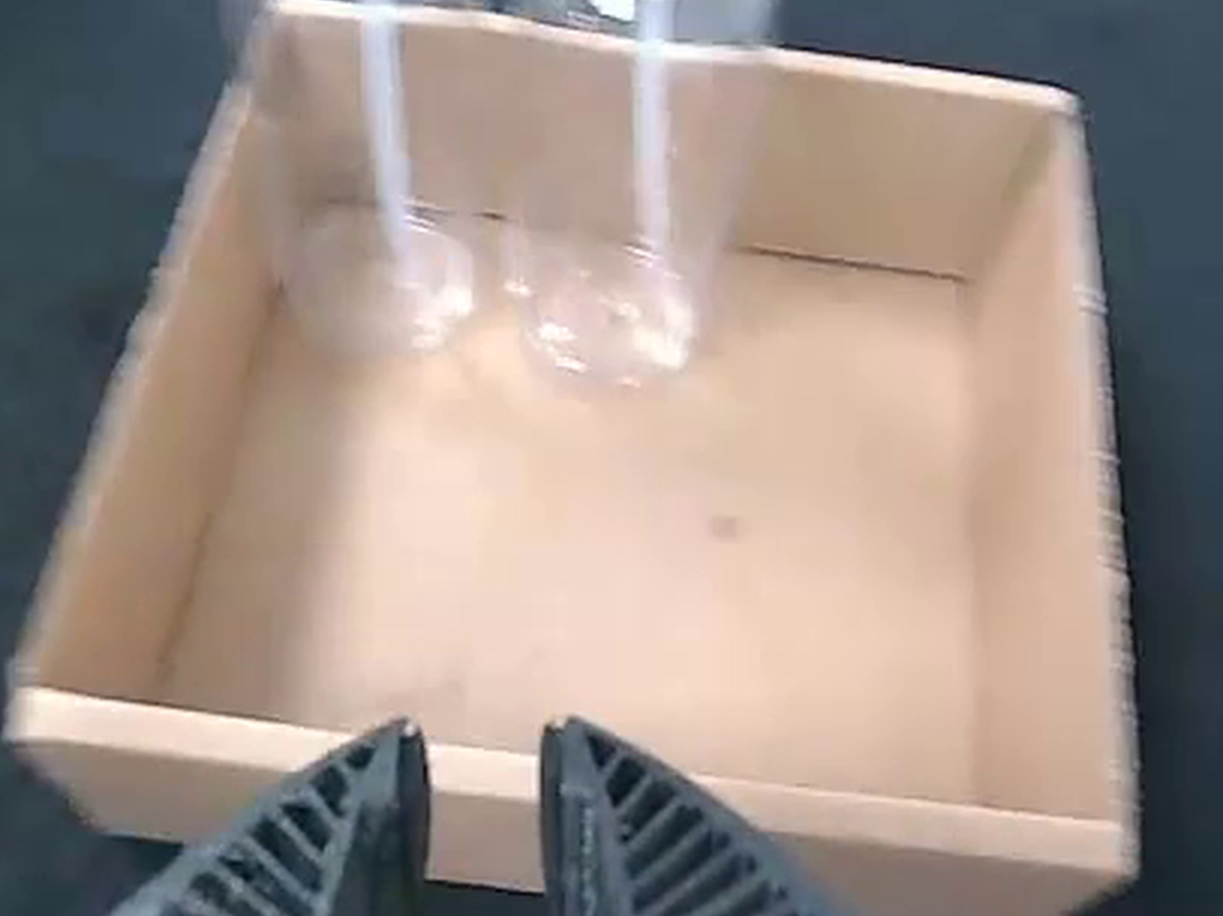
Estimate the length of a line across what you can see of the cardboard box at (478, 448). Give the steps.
Physical size ≈ 16.2 cm
Edge pixels: (107, 402), (1115, 527)
Size in pixels = √((1115 - 107)² + (527 - 402)²) = 1016 px
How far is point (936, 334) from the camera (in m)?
0.30
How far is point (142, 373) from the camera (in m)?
0.22
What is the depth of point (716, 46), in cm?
22.1
